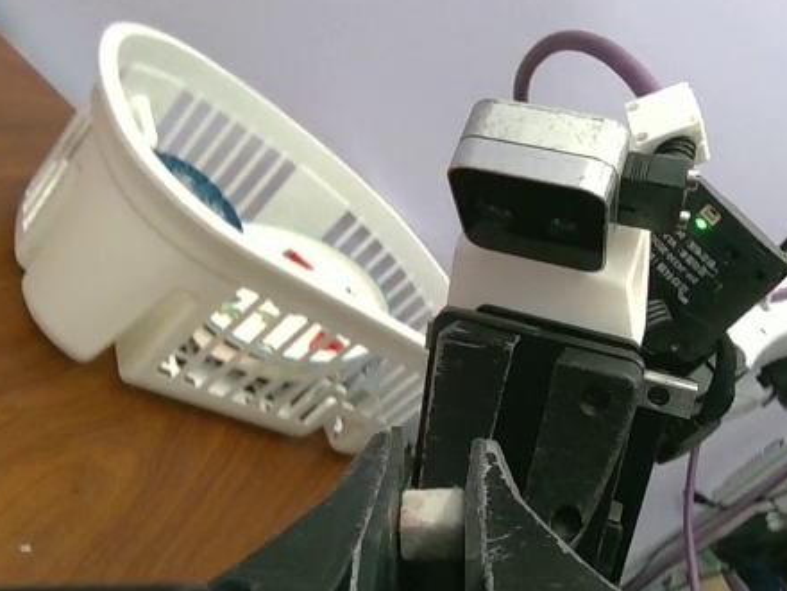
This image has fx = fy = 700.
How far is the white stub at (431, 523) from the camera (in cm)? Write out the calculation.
True span ≈ 1.2 cm
Opposite edges: (431, 489), (431, 561)
Span in the image = 561 - 489 = 72 px
Distance from the camera = focal length · true span / span in the image = 700 · 1.2 / 72 = 11.7 cm
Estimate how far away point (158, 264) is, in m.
0.429
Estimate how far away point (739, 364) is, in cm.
36.5
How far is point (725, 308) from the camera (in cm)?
25.2
